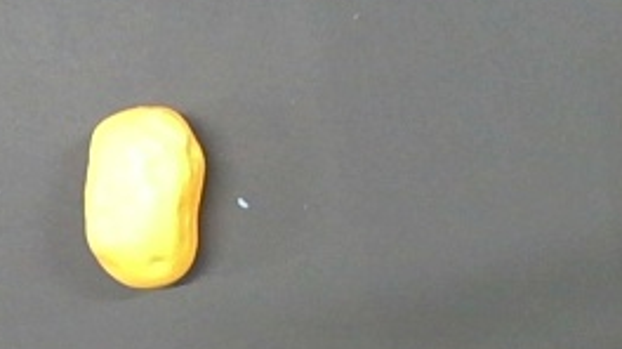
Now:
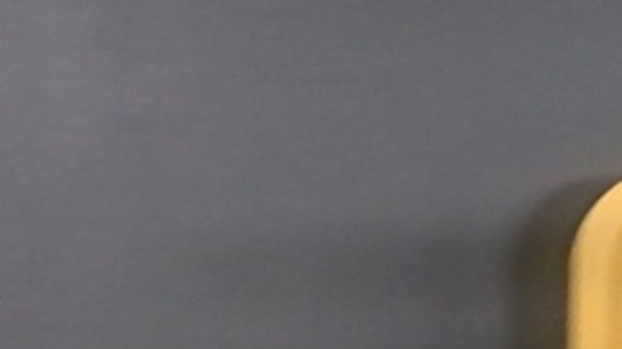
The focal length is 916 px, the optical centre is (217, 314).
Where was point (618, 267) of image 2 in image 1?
out of view
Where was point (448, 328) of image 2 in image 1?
out of view
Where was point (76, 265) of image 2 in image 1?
[319, 164]
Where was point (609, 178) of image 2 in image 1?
out of view
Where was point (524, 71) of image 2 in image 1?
out of view
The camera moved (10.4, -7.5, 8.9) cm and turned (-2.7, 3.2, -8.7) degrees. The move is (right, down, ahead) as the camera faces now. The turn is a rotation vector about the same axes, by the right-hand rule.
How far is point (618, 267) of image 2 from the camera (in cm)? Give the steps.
In image 1: out of view, so can't triangulate
Estimated depth ≈ 40.2 cm
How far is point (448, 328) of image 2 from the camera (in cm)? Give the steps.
In image 1: out of view, so can't triangulate
Estimated depth ≈ 41.3 cm
